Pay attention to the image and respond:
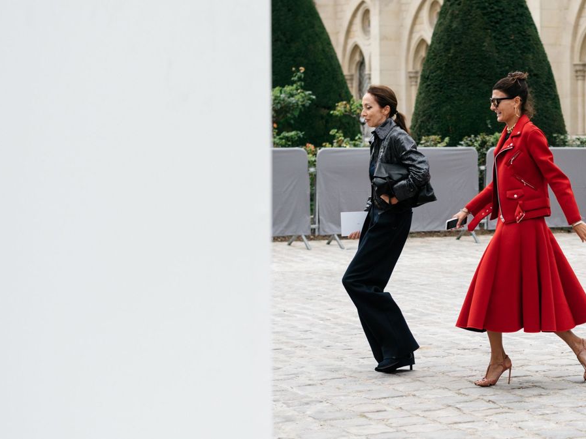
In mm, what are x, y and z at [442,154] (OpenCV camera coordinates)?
(2242, -969, 14710)

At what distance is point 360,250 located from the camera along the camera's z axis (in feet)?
19.4

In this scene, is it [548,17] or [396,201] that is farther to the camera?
[548,17]

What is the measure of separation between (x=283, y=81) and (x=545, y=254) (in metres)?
13.7

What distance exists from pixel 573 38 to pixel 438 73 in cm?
912

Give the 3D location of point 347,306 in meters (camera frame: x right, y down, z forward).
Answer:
(0.48, 0.77, 8.60)

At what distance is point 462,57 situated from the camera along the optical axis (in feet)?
57.1

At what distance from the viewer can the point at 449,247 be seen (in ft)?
46.0

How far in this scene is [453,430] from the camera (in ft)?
14.5

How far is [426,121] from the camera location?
17624 mm

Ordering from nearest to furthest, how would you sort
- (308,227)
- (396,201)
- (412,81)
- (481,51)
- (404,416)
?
(404,416) < (396,201) < (308,227) < (481,51) < (412,81)

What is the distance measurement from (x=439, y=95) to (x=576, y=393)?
503 inches

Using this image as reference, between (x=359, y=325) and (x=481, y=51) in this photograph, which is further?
(x=481, y=51)

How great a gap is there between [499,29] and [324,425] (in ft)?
46.1

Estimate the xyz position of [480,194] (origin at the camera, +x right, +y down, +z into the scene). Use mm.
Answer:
(1103, -146, 5777)

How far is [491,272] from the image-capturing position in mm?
5375

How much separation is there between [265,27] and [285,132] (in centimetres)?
1596

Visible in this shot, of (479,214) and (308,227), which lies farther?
(308,227)

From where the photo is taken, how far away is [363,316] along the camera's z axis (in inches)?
231

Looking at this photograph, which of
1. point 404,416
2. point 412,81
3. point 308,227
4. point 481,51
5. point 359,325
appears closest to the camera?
point 404,416

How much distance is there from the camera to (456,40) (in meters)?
17.5

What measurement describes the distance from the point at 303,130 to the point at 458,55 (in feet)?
10.3

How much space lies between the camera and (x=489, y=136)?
1689cm
